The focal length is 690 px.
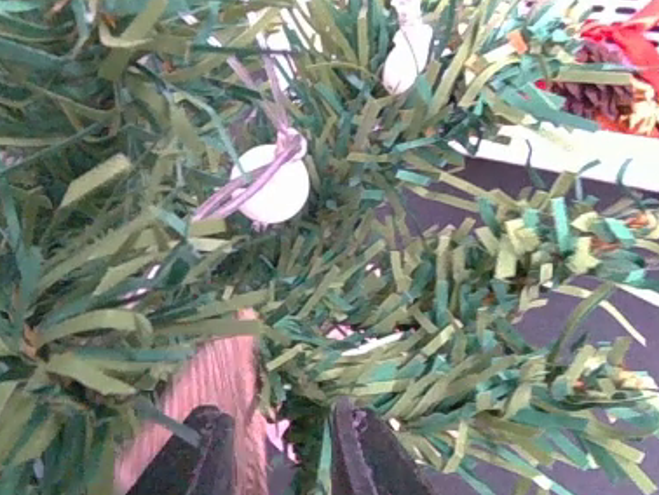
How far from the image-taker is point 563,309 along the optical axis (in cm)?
33.1

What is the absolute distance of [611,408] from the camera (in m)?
0.108

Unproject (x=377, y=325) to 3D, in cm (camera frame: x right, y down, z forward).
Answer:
(0.9, 1.4, 12.9)

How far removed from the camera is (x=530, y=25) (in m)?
0.103

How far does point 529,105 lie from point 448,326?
38 millimetres

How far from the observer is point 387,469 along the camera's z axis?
2.92 inches

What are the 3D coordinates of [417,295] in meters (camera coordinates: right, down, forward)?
(0.016, 0.008, 0.125)

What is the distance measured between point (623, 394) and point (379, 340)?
0.040 meters

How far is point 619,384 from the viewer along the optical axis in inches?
4.25

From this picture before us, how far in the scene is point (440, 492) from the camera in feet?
1.057

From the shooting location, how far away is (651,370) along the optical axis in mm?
311

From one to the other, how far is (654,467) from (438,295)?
0.227 metres

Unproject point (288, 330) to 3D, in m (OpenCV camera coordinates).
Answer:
(-0.008, 0.015, 0.128)

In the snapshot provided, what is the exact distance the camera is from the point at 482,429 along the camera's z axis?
0.110 meters

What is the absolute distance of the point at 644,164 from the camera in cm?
23.6
